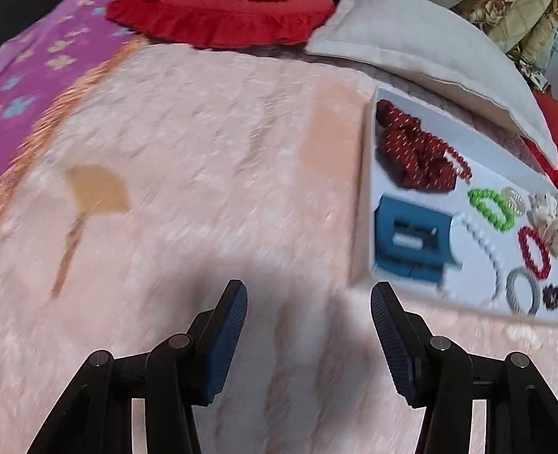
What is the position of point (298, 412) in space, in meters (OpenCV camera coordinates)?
(0.008, 0.104, 0.135)

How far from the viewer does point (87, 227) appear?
16.3cm

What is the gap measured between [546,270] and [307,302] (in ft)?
0.96

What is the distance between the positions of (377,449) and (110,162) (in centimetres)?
27.1

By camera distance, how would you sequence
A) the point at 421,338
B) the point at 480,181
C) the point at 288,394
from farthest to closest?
the point at 480,181 > the point at 288,394 > the point at 421,338

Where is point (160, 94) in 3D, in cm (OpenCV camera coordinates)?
(-11.6, -12.5, 23.4)

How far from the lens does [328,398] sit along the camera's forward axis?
0.463 feet

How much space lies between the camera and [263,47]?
0.30 metres

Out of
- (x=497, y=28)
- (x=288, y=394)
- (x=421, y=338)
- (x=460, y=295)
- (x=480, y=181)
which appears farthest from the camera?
(x=497, y=28)

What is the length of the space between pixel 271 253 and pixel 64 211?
15.6cm

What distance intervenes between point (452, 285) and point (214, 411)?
18.9cm

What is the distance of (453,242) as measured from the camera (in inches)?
8.27

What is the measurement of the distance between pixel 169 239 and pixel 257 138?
4.28 inches

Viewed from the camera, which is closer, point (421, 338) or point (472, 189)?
point (421, 338)

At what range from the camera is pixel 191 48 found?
280 millimetres

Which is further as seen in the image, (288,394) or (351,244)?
(351,244)

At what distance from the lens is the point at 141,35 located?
0.29 metres

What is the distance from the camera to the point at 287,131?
0.23 m

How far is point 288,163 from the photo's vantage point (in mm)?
217

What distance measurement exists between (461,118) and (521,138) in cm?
17.1

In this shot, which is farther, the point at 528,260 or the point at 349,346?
the point at 528,260

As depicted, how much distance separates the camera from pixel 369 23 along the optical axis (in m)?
0.28

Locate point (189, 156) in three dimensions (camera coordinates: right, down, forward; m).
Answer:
(-0.069, -0.053, 0.205)
